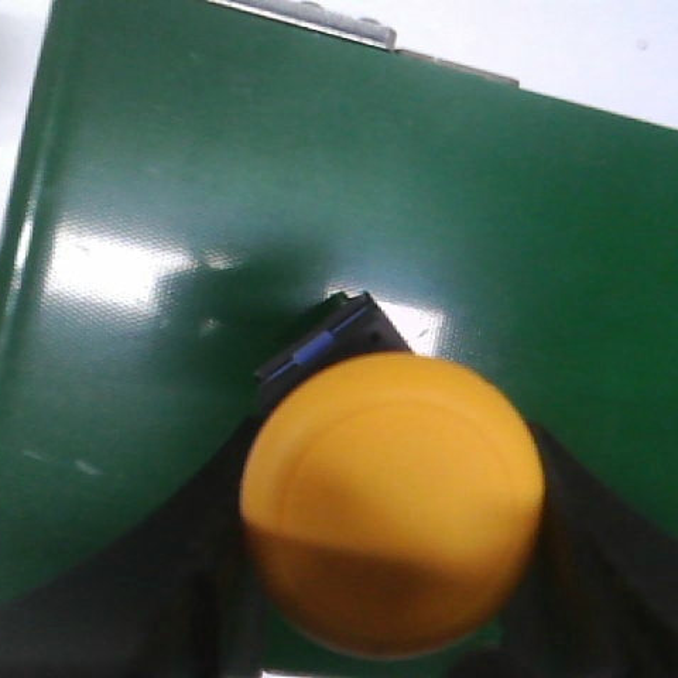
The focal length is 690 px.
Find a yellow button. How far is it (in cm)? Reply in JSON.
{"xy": [393, 486], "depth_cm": 9.2}
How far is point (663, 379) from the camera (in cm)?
18.0
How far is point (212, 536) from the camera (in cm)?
8.1
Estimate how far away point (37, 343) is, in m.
0.155
